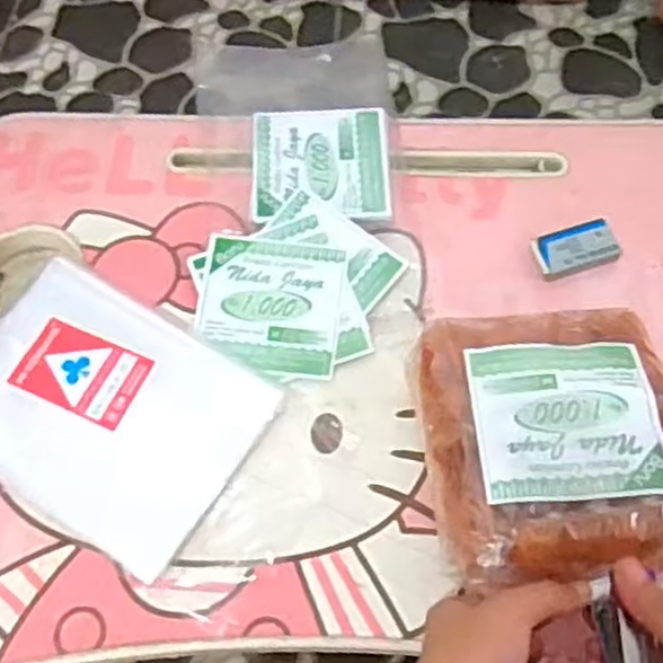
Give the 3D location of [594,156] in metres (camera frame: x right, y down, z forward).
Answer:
(0.181, -0.121, 0.551)

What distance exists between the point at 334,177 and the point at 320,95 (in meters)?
0.377

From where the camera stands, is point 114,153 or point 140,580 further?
point 114,153

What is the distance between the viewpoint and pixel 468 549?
1.254 feet

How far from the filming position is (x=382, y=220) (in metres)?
0.530

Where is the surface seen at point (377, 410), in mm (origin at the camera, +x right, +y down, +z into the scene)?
(27, 48, 485)

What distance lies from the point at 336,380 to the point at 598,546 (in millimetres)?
183

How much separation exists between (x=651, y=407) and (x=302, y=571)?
0.669ft

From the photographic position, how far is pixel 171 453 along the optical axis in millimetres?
466

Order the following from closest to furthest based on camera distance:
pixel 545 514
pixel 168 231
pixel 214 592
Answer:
pixel 545 514
pixel 214 592
pixel 168 231

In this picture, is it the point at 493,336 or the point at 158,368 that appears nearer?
the point at 493,336

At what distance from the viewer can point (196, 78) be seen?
89.9cm

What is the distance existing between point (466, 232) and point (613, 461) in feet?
0.661

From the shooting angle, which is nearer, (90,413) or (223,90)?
(90,413)

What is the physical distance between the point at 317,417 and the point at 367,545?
79mm

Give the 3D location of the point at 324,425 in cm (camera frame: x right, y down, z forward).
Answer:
(-0.4, 5.6, 47.8)

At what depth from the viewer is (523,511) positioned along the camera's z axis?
0.377m

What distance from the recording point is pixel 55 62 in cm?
91.8

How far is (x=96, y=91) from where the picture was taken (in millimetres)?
899

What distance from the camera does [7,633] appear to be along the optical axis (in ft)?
1.426

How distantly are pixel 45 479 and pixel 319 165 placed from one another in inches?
10.38

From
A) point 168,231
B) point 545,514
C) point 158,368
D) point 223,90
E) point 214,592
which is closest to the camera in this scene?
point 545,514

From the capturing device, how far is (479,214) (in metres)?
0.538
